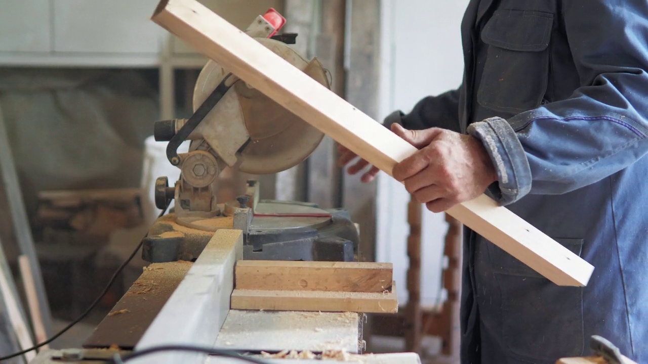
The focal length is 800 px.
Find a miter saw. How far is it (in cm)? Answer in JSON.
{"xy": [247, 151], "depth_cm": 191.9}
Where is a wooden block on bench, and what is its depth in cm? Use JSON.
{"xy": [314, 276], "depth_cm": 151.9}
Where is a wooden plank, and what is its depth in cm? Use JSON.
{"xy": [316, 301], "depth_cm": 147.5}
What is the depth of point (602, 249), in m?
1.586
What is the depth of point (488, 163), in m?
1.393
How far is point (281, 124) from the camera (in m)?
1.896
